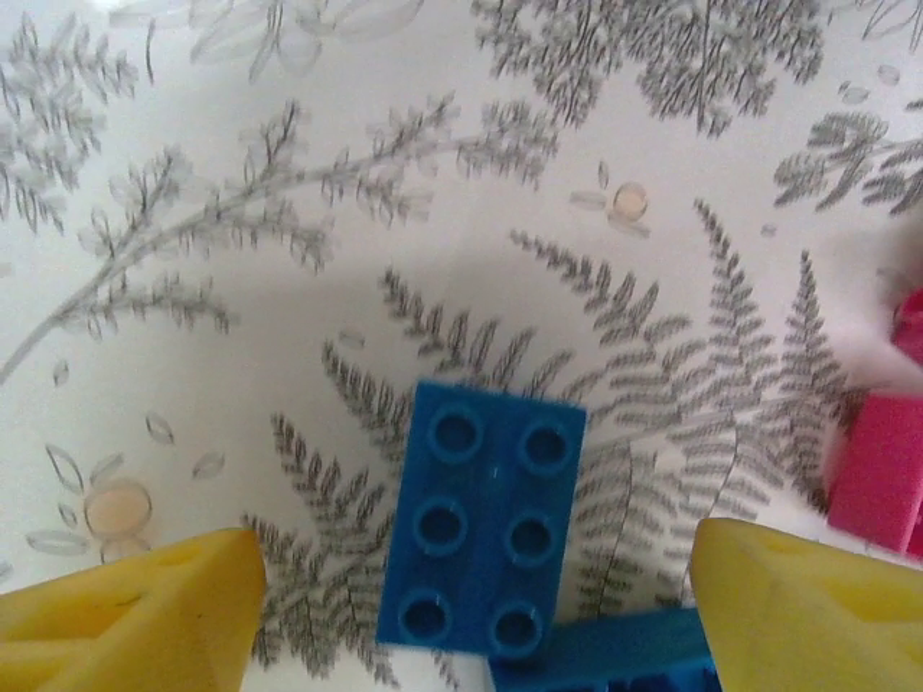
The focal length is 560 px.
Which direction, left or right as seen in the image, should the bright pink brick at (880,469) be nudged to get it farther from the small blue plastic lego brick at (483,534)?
Right.
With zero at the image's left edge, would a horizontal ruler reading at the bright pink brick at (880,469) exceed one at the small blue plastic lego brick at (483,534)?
Yes.
